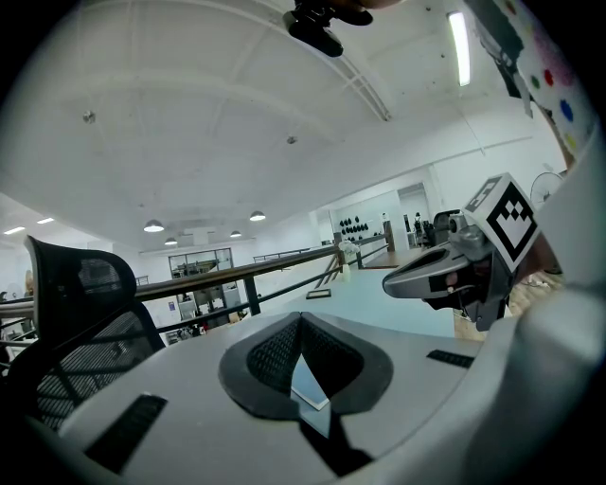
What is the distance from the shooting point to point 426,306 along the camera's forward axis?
16.50 inches

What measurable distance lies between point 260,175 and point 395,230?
451.2 cm

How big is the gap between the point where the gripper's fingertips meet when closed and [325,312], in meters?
0.588

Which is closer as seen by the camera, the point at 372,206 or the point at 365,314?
the point at 365,314

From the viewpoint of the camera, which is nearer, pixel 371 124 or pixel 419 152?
pixel 419 152

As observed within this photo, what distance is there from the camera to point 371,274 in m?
1.081

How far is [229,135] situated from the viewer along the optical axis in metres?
2.420

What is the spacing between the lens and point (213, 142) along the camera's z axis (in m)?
2.441

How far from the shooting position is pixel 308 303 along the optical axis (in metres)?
0.754

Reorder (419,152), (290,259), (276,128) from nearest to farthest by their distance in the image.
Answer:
1. (290,259)
2. (419,152)
3. (276,128)

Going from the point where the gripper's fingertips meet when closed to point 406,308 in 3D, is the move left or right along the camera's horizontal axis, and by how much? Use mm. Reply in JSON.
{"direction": "right", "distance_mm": 414}

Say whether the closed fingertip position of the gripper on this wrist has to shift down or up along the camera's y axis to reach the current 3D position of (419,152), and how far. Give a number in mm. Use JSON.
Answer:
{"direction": "up", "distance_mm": 1766}

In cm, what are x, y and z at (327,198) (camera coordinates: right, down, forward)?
(70.7, -115.8, 372.6)

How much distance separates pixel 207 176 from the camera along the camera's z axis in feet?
11.010

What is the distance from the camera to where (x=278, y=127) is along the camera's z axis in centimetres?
252.6

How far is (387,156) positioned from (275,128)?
2462 millimetres

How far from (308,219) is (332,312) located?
13.470 ft

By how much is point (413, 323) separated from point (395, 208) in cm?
466.0

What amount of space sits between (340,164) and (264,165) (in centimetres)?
203.4

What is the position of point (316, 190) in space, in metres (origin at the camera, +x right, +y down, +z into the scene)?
(0.446, -1.431, 3.900)

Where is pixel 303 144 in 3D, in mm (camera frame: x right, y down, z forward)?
(63, -2426, 3168)

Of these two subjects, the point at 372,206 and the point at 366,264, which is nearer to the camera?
the point at 366,264

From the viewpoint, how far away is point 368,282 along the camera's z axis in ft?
2.917

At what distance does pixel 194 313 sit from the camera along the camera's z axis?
4.656 metres

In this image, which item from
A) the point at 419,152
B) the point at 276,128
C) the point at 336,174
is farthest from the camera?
the point at 336,174

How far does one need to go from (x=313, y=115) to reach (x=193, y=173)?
10.751 feet

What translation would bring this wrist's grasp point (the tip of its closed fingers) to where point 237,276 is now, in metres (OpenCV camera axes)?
(-0.366, 0.143, 0.641)
